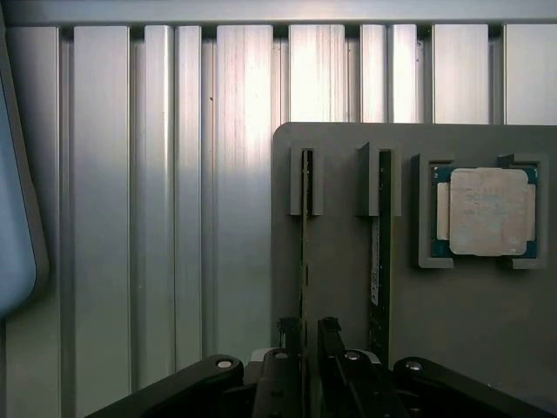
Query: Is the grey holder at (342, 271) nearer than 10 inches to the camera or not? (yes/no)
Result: yes
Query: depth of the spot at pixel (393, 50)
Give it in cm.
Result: 18.7 centimetres
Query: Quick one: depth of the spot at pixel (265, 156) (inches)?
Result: 7.3 inches
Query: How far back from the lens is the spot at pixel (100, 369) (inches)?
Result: 7.4 inches
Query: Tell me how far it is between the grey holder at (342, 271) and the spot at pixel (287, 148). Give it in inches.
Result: 2.8 inches
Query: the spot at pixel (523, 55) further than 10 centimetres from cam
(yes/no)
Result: yes
